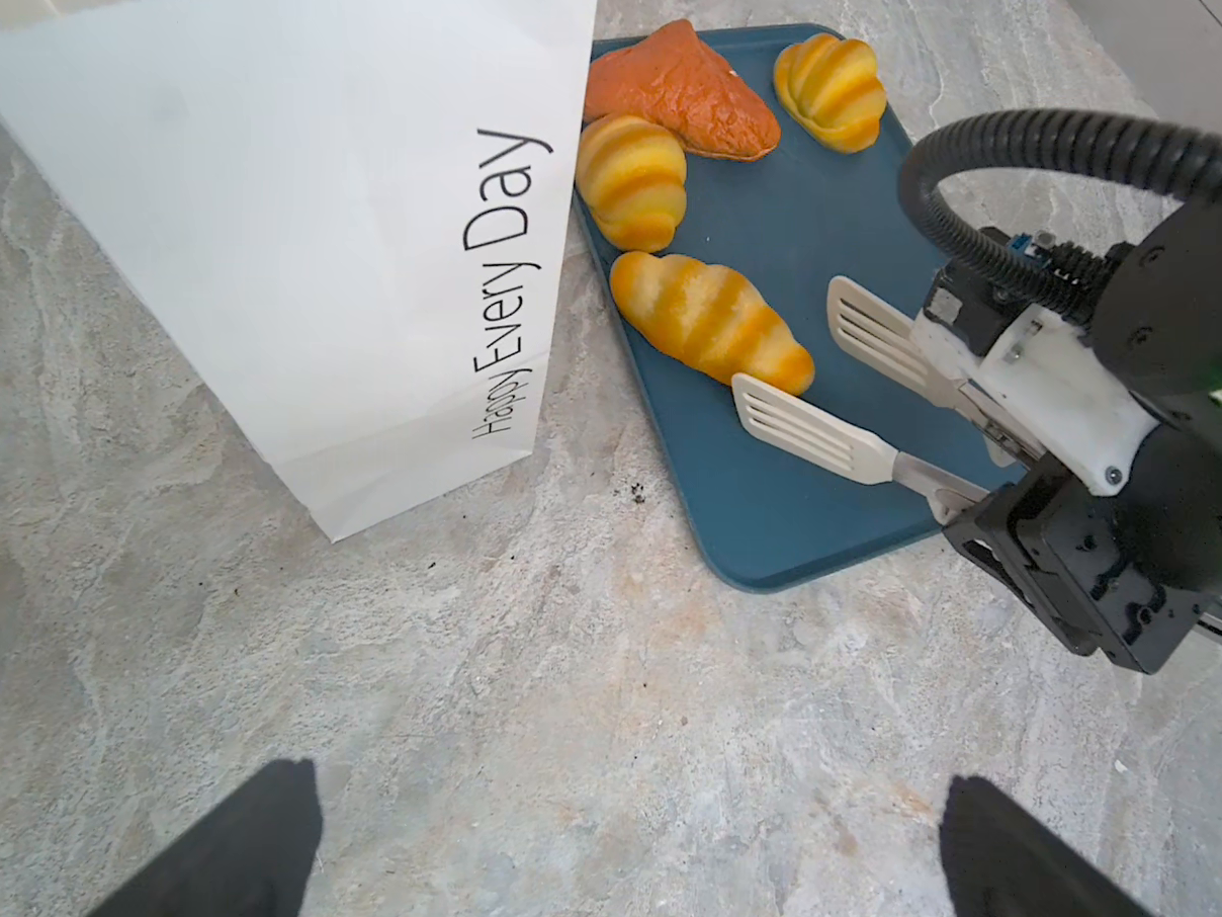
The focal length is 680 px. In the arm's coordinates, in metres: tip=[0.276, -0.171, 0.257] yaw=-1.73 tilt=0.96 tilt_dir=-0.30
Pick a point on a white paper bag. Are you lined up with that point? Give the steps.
White paper bag: at (271, 5)
Spot straight below the gripper: (521, 786)
Offset right in the image ~ -0.066 m
Offset up in the image ~ 0.114 m
Image right, in the arm's axes = (cos(yaw), sin(yaw)) = (cos(-1.73), sin(-1.73)) = (-0.159, -0.987)
Image up, in the arm's axes = (-sin(yaw), cos(yaw)) = (0.987, -0.159)
Move = offset right * image right + offset up * image up = -0.066 * (-0.159, -0.987) + 0.114 * (0.987, -0.159) = (0.123, 0.047) m
Target = tip + move = (0.276, -0.171) + (0.123, 0.047) = (0.399, -0.124) m
Distance to move = sqrt(0.123**2 + 0.047**2) = 0.132 m
Lined up (within 0.02 m)? 0.132 >= 0.02, so no
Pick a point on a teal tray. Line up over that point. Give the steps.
Teal tray: at (797, 217)
Spot straight below the gripper: (521, 786)
Offset right in the image ~ 0.170 m
Offset up in the image ~ 0.330 m
Image right, in the arm's axes = (cos(yaw), sin(yaw)) = (cos(-1.73), sin(-1.73)) = (-0.159, -0.987)
Image up, in the arm's axes = (-sin(yaw), cos(yaw)) = (0.987, -0.159)
Move = offset right * image right + offset up * image up = 0.170 * (-0.159, -0.987) + 0.330 * (0.987, -0.159) = (0.299, -0.220) m
Target = tip + move = (0.276, -0.171) + (0.299, -0.220) = (0.575, -0.391) m
Distance to move = sqrt(0.299**2 + (-0.220)**2) = 0.371 m
Already lined up (within 0.02 m)? 0.371 >= 0.02, so no
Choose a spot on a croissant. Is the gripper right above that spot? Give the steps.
Croissant: at (696, 309)
Spot straight below the gripper: (521, 786)
Offset right in the image ~ 0.079 m
Offset up in the image ~ 0.220 m
Image right, in the arm's axes = (cos(yaw), sin(yaw)) = (cos(-1.73), sin(-1.73)) = (-0.159, -0.987)
Image up, in the arm's axes = (-sin(yaw), cos(yaw)) = (0.987, -0.159)
Move = offset right * image right + offset up * image up = 0.079 * (-0.159, -0.987) + 0.220 * (0.987, -0.159) = (0.205, -0.113) m
Target = tip + move = (0.276, -0.171) + (0.205, -0.113) = (0.481, -0.284) m
Distance to move = sqrt(0.205**2 + (-0.113)**2) = 0.234 m
Lined up (within 0.02 m)? 0.234 >= 0.02, so no
